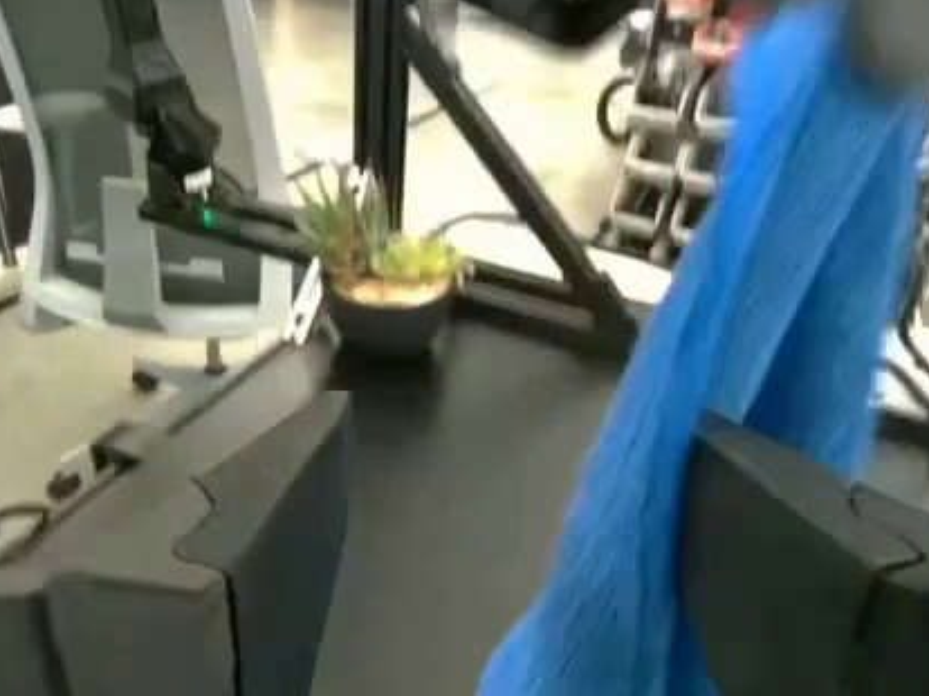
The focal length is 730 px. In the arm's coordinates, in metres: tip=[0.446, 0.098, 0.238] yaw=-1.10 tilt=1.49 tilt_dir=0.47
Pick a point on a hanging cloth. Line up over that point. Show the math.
Hanging cloth: at (723, 337)
Where the gripper would land: below the picture
Gap right in the picture ~ 0.026 m
Gap up in the picture ~ -0.008 m (measured parallel to the ground, though from here the point appears above the landing spot)
Picture right, in the arm's axes = (cos(yaw), sin(yaw)) = (cos(-1.10), sin(-1.10)) = (0.454, -0.891)
Picture up, in the arm's axes = (-sin(yaw), cos(yaw)) = (0.891, 0.454)
Move = gap right * picture right + gap up * picture up = 0.026 * (0.454, -0.891) + (-0.008) * (0.891, 0.454) = (0.005, -0.027) m
Goal = tip + move = (0.446, 0.098) + (0.005, -0.027) = (0.451, 0.071) m
Distance to move = sqrt(0.005**2 + (-0.027)**2) = 0.027 m
Lined up already (within 0.02 m)? 0.027 >= 0.02, so no
